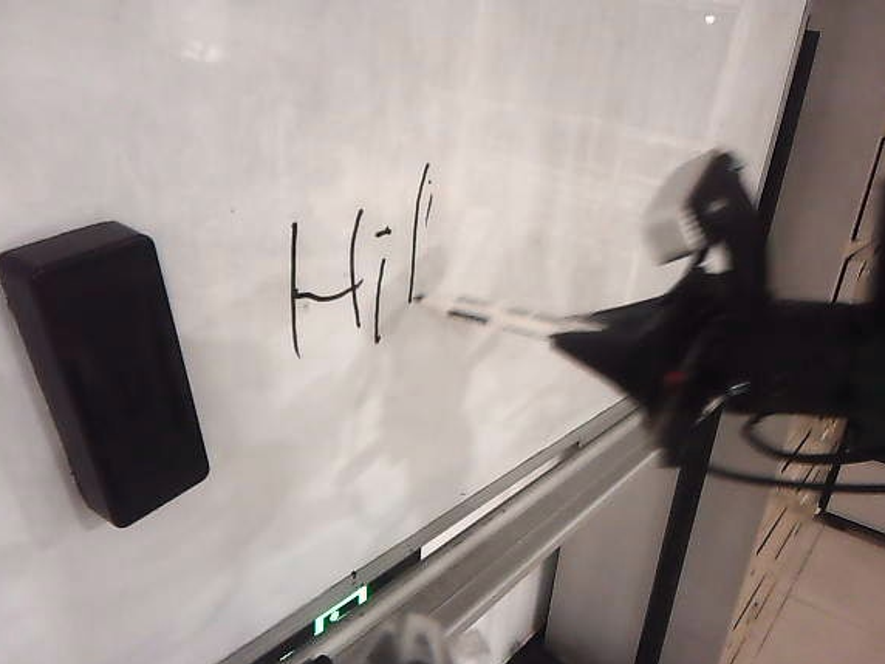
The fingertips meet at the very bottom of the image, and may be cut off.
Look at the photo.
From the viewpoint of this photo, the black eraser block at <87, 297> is 262 mm away.
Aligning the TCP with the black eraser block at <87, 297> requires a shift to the left.
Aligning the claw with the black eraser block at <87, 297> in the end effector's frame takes 133 mm left and 23 mm down.
